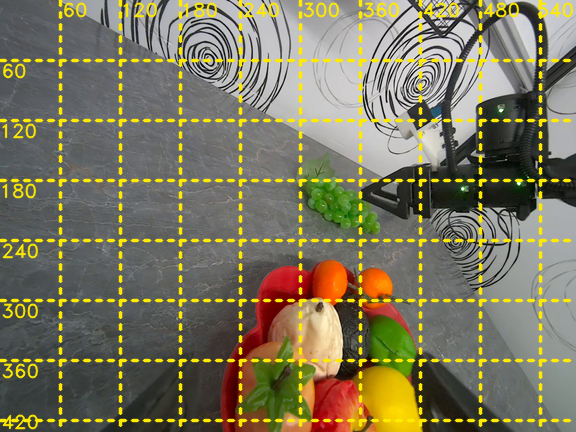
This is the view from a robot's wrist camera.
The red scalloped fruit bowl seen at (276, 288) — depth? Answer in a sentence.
The range from the camera to the red scalloped fruit bowl seen at (276, 288) is 245 millimeters.
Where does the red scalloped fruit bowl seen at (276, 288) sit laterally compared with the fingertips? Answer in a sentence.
Lining my fingers up with the red scalloped fruit bowl seen at (276, 288) takes a sideways move of 27 millimeters left.
